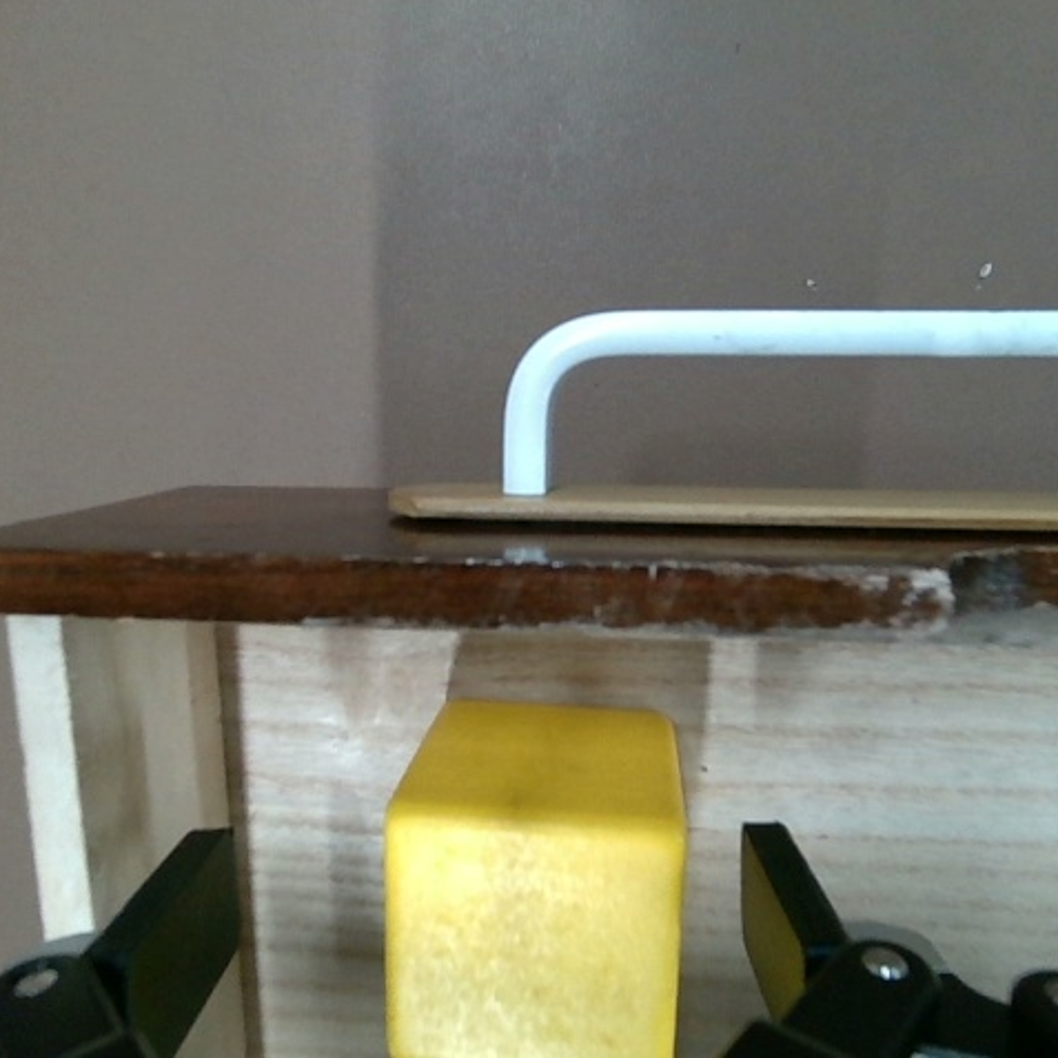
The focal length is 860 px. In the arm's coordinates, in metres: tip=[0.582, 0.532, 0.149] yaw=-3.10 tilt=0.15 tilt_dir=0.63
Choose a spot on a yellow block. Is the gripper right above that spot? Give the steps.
Yellow block: pixel (535, 881)
Where the gripper would land: (490, 841)
Offset right in the picture ~ 0.012 m
Offset up in the picture ~ 0.007 m, ignoring height (the point only appears below the landing spot because of the viewpoint)
Picture right, in the arm's axes = (cos(yaw), sin(yaw)) = (cos(-3.10), sin(-3.10)) = (-0.999, -0.042)
Picture up, in the arm's axes = (-sin(yaw), cos(yaw)) = (0.042, -0.999)
Move = offset right * picture right + offset up * picture up = 0.012 * (-0.999, -0.042) + 0.007 * (0.042, -0.999) = (-0.012, -0.007) m
Target = tip + move = (0.582, 0.532) + (-0.012, -0.007) = (0.570, 0.525) m
Length of the move = sqrt((-0.012)**2 + (-0.007)**2) = 0.014 m
Lined up (within 0.02 m)? 0.014 < 0.02, so yes
